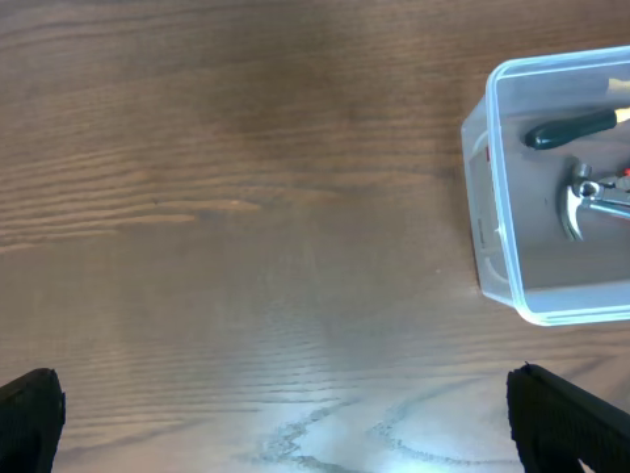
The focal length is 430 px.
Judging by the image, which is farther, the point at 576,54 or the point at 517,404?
the point at 576,54

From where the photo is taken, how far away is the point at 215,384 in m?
0.388

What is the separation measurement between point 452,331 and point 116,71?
40.3cm

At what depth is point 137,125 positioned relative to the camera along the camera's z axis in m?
0.404

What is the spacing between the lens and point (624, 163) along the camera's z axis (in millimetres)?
392

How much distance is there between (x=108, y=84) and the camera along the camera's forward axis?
0.407 metres

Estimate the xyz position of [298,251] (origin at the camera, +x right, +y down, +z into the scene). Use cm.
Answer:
(-1.6, 1.4, 39.5)

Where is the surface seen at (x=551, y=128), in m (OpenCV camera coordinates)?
(0.208, -0.095, 0.379)

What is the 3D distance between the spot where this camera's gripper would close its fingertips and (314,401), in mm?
313

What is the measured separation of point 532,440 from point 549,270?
0.355m

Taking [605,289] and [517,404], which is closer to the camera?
[517,404]

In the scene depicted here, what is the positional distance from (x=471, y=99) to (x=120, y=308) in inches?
15.09

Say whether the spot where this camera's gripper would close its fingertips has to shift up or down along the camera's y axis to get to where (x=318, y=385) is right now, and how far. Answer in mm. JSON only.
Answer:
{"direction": "down", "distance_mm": 101}

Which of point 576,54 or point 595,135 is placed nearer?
point 576,54

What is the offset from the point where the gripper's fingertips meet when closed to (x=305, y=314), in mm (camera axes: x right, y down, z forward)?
(-6, 38, 296)

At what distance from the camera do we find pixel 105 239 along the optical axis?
0.397m

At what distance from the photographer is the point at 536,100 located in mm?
358

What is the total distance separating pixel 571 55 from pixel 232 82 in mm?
279

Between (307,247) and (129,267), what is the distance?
0.169 metres

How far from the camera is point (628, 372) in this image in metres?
0.385

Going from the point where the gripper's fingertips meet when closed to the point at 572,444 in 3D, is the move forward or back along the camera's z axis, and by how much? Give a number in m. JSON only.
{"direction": "back", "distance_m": 0.027}

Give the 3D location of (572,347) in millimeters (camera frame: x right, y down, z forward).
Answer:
(231, 100, 387)

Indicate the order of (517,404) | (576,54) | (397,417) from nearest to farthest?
1. (517,404)
2. (576,54)
3. (397,417)

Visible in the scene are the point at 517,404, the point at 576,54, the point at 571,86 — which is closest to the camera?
the point at 517,404

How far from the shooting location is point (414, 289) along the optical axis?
1.284 ft

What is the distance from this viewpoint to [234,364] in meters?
0.389

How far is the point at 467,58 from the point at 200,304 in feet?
1.118
